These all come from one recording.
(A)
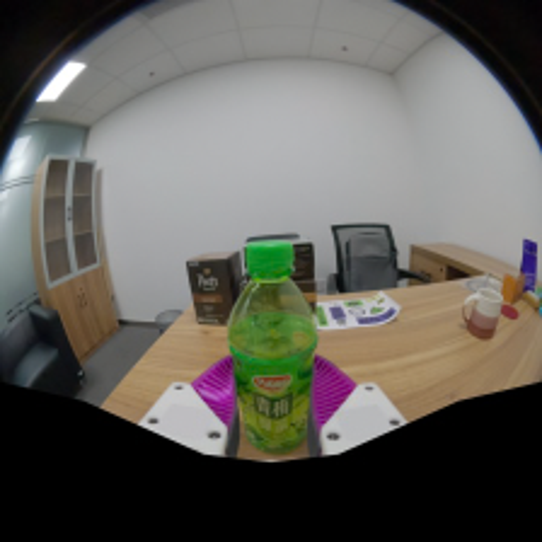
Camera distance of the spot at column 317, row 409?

approx. 7.7 cm

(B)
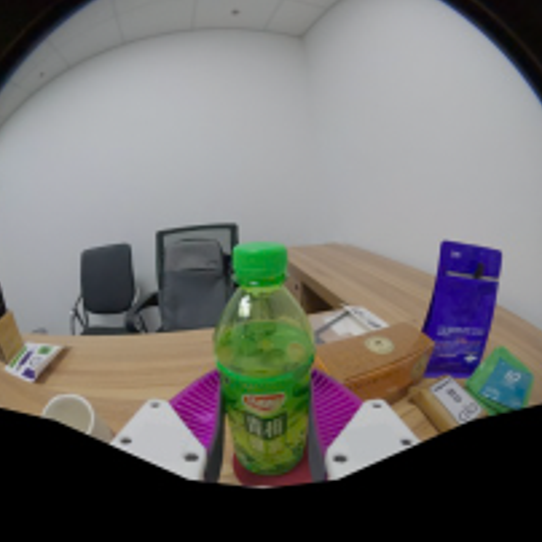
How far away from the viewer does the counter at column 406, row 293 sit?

approx. 56.0 cm

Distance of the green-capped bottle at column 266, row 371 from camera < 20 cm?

yes

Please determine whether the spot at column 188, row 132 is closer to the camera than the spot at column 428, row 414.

no

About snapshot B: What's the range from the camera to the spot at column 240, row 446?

approx. 11.8 cm

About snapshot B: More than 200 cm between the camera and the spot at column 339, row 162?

no

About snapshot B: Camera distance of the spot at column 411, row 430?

approx. 17.8 cm

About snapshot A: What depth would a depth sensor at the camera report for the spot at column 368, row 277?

approx. 106.1 cm

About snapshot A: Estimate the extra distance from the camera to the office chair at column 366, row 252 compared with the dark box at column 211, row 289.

approx. 65.7 cm

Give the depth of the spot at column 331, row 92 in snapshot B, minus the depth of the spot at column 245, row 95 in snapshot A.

-20.2 cm

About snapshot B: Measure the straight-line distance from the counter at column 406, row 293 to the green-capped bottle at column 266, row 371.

approx. 59.5 cm

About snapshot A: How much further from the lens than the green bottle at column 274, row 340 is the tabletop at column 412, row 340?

approx. 20.6 cm

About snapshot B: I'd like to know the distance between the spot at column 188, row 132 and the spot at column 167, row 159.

approx. 21.6 cm

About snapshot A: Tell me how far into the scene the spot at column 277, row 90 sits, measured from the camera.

approx. 126.9 cm

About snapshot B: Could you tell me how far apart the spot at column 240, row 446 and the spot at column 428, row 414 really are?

approx. 22.4 cm

